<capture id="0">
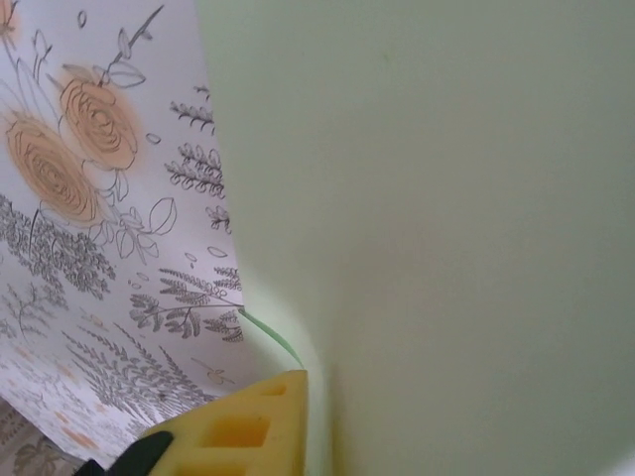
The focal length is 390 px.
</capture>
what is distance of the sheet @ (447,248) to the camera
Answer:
Close to 8.2 cm.
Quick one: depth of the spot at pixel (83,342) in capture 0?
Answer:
Estimated at 22.6 cm.
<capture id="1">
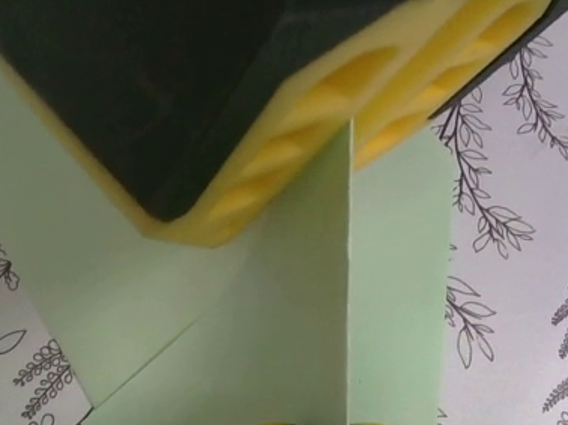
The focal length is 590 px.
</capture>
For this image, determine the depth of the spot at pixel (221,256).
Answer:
12.6 cm or so.
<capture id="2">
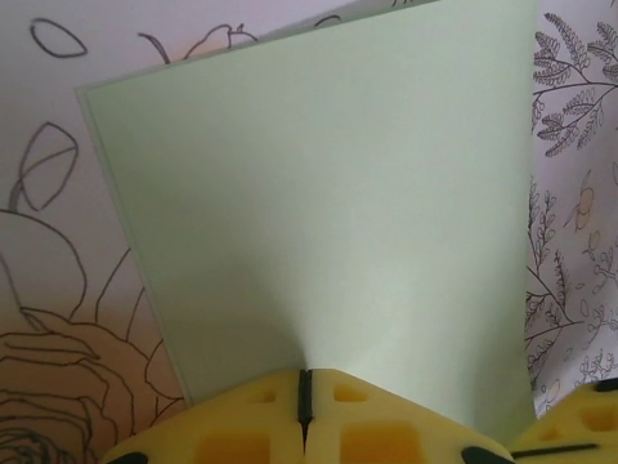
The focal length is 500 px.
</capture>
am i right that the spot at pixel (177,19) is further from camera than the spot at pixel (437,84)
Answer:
no
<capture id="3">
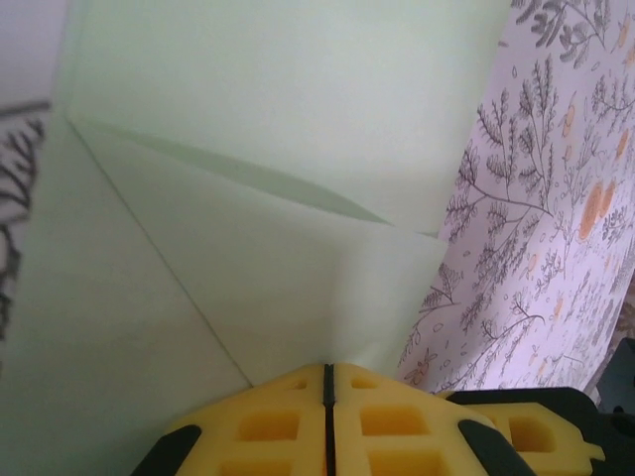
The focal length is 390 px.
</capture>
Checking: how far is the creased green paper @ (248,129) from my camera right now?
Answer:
Maybe 6.3 cm.
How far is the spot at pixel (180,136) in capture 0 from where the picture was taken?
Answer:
It's roughly 9.7 cm from the lens.
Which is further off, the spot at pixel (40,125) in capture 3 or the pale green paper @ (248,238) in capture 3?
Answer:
Probably the pale green paper @ (248,238) in capture 3.
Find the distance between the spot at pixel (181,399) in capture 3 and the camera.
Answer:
Roughly 6.8 cm from the viewpoint.
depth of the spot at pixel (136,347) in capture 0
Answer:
19.3 cm, roughly.
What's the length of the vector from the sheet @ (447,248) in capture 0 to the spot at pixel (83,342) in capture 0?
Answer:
Roughly 22.9 cm in a straight line.
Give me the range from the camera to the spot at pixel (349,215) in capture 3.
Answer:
Roughly 8.5 cm.
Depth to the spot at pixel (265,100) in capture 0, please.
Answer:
Maybe 8.1 cm.
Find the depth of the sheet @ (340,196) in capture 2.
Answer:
Estimated at 8.8 cm.
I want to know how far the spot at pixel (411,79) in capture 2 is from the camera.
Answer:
Close to 9.1 cm.
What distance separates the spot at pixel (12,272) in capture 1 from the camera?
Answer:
Roughly 12.3 cm.
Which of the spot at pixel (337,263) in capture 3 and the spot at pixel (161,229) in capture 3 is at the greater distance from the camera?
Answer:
The spot at pixel (337,263) in capture 3, I'd say.
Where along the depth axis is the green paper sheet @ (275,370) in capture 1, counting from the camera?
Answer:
That's 10.9 cm.
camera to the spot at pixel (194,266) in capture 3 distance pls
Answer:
The spot at pixel (194,266) in capture 3 sits about 6.3 cm away.
